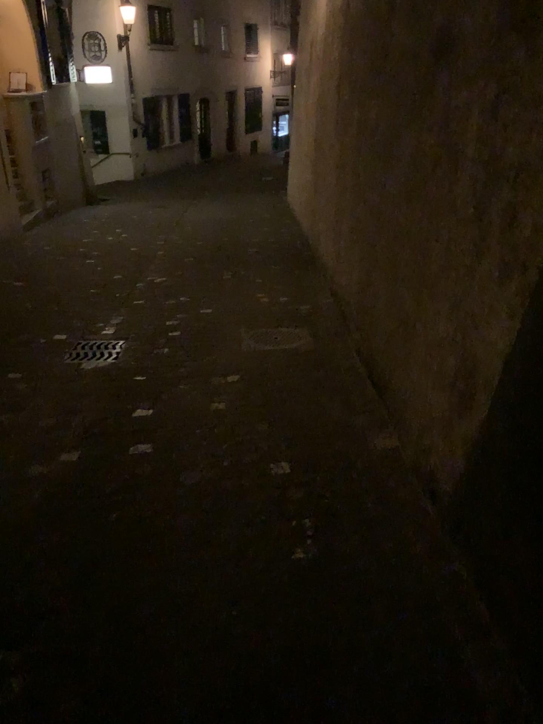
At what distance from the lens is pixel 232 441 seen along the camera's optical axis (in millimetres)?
2895

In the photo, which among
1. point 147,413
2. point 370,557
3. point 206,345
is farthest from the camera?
point 206,345

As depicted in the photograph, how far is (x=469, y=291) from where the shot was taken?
190cm

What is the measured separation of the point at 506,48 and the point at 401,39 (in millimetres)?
1407

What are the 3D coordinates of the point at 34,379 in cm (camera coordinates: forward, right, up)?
(379, -150, -16)

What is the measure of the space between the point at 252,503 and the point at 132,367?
6.05 feet

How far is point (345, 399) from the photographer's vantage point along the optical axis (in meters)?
3.34

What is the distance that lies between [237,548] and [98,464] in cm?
93

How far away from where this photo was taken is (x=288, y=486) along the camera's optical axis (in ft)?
8.14

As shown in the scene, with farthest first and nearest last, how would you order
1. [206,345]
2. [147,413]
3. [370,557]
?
[206,345] > [147,413] > [370,557]

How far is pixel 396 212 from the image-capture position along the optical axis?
2986mm

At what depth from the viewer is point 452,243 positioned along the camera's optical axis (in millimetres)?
2092

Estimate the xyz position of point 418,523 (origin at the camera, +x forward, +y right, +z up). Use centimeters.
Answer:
(218, 54, -62)

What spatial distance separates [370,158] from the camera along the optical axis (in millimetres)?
3646

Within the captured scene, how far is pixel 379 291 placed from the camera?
130 inches

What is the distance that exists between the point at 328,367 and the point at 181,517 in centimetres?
179

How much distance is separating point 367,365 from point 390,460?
3.65 ft

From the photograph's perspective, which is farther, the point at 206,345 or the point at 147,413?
the point at 206,345

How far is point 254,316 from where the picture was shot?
497 cm

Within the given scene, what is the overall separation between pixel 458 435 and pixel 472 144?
0.94 metres

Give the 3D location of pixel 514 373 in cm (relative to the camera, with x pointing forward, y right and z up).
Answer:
(158, 64, -5)
